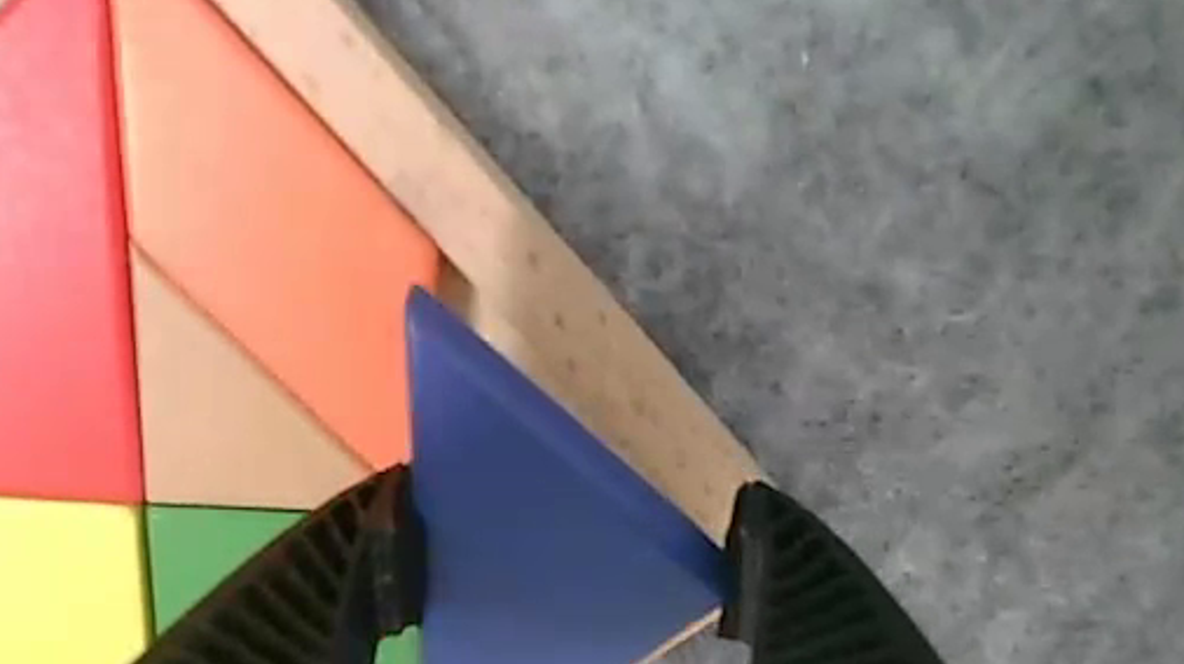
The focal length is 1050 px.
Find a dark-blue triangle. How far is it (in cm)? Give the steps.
Pixel: (567, 569)
Endpoints: (428, 543), (697, 528)
Span in the image = √((697 − 428)² + (543 − 528)²) = 269 px
True span ≈ 3.2 cm
Distance = focal length × true span ÷ span in the image = 1050 × 3.2 ÷ 269 = 12.5 cm
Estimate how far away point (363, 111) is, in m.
0.115
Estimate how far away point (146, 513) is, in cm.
13.4
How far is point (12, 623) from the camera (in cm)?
14.0
